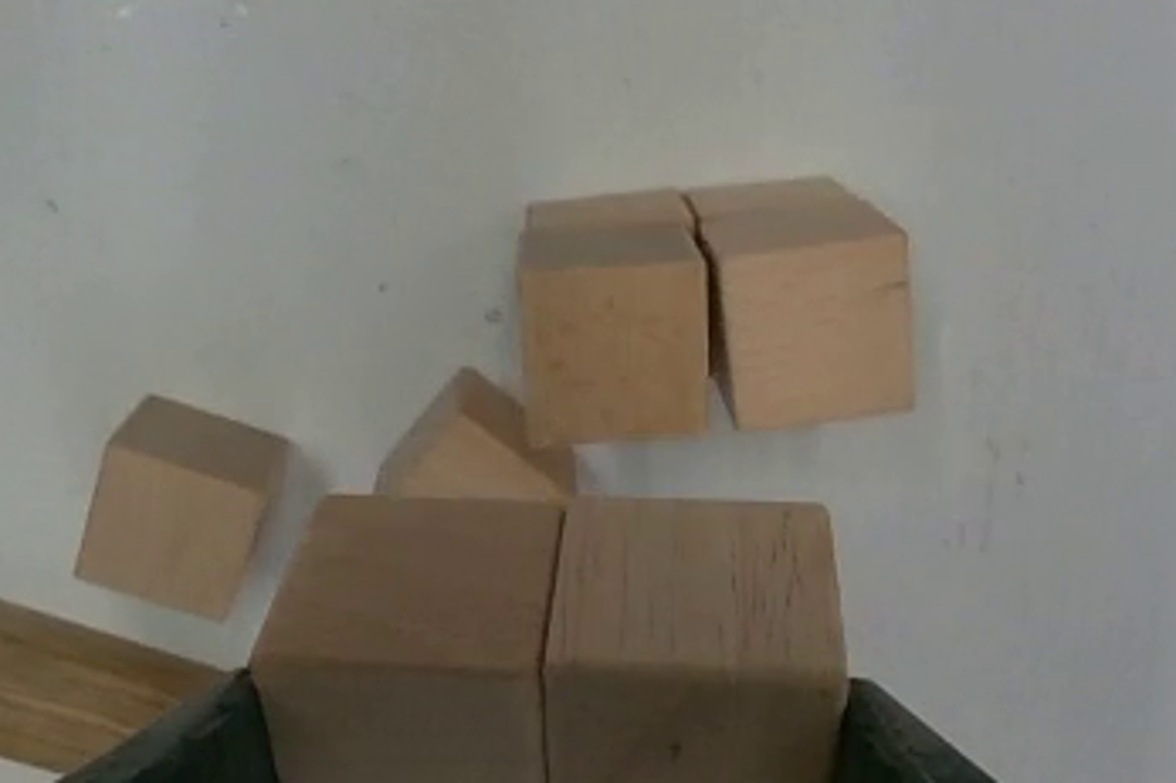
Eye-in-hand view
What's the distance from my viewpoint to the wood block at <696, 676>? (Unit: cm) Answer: 12.9 cm
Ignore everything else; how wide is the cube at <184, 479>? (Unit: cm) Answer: 3.0 cm
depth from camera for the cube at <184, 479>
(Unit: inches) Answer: 9.8 in
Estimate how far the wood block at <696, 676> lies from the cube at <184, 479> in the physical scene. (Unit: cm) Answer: 15.0 cm
